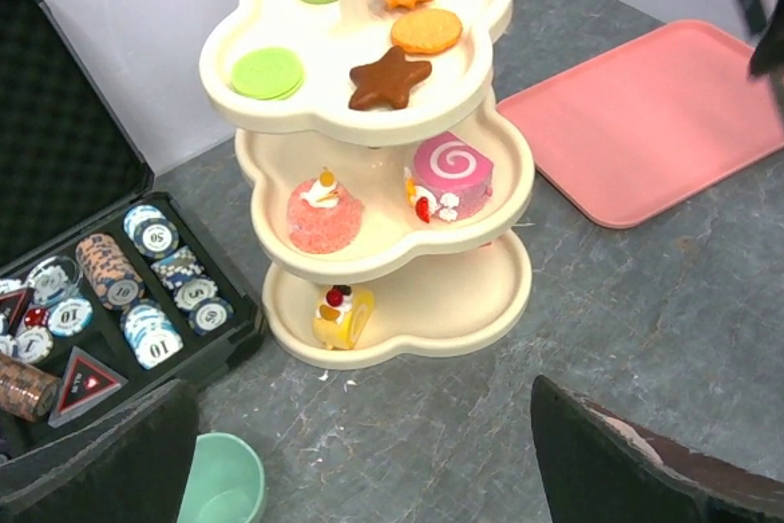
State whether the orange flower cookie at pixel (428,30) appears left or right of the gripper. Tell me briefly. Easy: right.
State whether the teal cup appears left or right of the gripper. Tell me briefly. Easy: left.
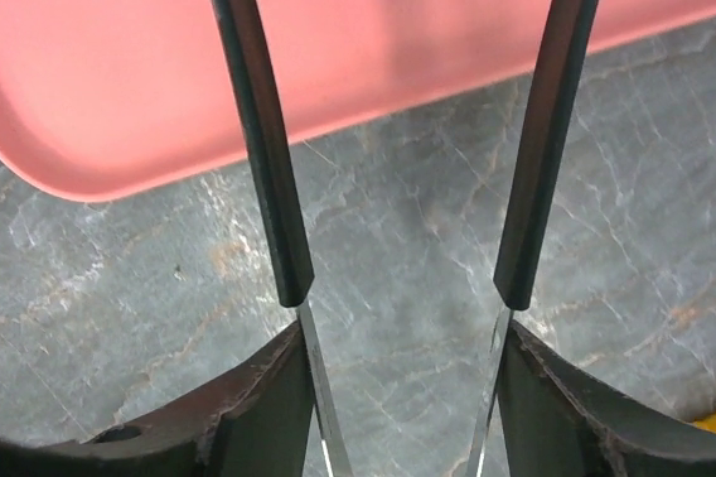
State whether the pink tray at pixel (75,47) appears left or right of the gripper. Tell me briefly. Easy: left.
